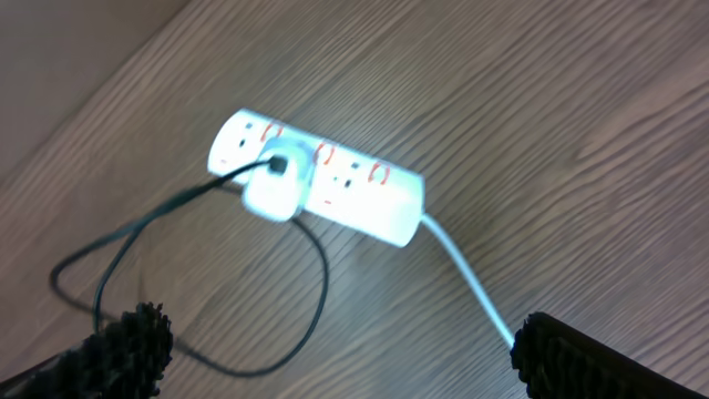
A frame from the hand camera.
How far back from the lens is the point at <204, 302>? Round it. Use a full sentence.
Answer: The estimated depth of the point at <204, 302> from the camera is 37 cm.
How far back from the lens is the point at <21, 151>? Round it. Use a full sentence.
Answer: The estimated depth of the point at <21, 151> from the camera is 39 cm.
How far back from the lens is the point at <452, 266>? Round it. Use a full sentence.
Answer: The estimated depth of the point at <452, 266> from the camera is 34 cm.
